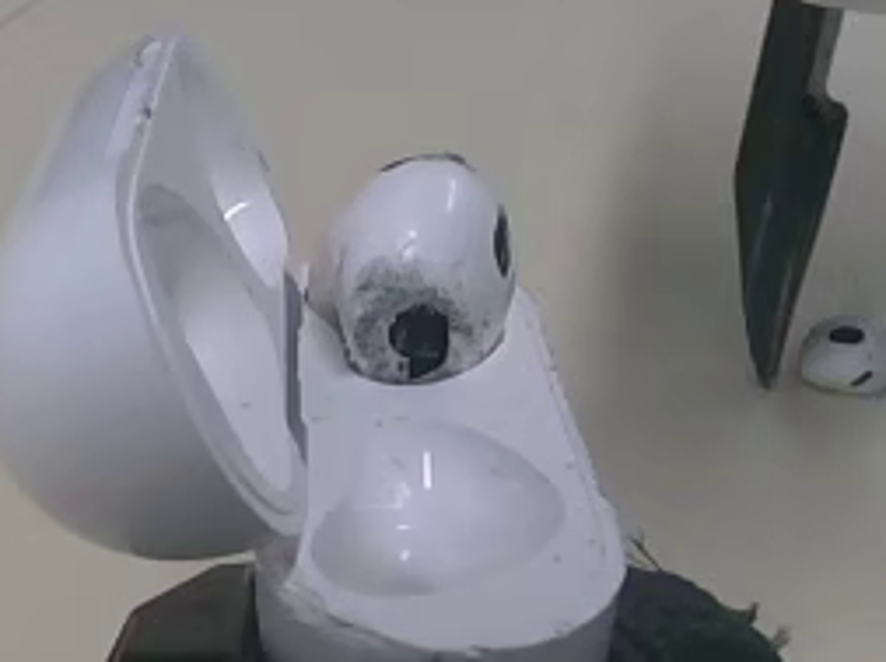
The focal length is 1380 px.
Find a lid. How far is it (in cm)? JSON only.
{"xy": [138, 316], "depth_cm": 6.8}
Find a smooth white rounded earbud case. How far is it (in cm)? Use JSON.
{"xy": [183, 411], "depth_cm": 6.9}
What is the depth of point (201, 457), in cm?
7.1
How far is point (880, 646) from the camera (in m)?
0.22
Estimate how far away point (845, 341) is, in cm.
27.5
